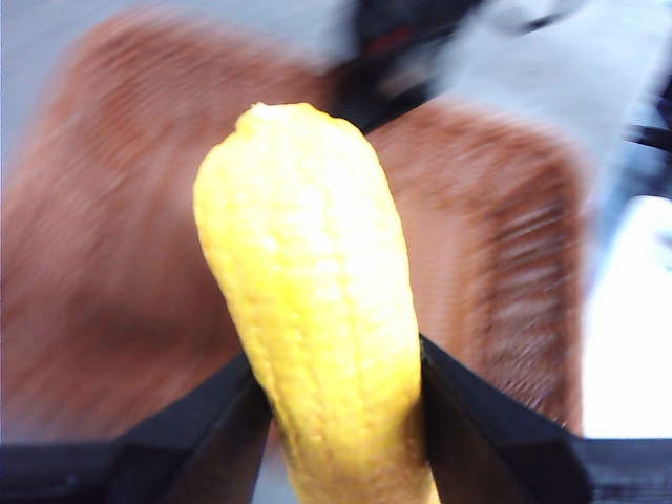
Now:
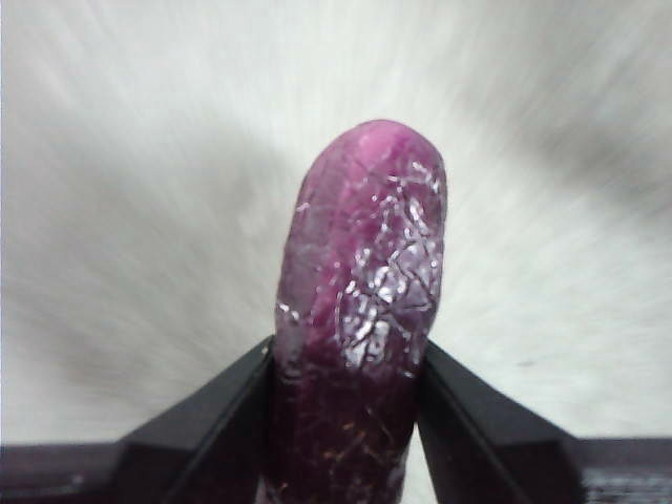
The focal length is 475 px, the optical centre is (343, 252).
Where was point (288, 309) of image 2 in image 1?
moved
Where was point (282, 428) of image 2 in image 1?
moved
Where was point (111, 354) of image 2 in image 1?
out of view
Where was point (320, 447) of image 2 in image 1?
moved
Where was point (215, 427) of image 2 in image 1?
on the gripper
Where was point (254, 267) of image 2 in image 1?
out of view
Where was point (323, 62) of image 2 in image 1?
out of view
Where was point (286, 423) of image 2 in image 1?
moved
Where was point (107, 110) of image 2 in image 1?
out of view
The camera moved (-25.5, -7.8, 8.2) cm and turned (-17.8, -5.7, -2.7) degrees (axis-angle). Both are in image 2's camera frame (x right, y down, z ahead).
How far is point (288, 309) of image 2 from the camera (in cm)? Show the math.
In image 1: it moved, so can't triangulate
Depth ~ 10.3 cm
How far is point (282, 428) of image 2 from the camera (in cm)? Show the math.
In image 1: it moved, so can't triangulate
Depth ~ 10.4 cm
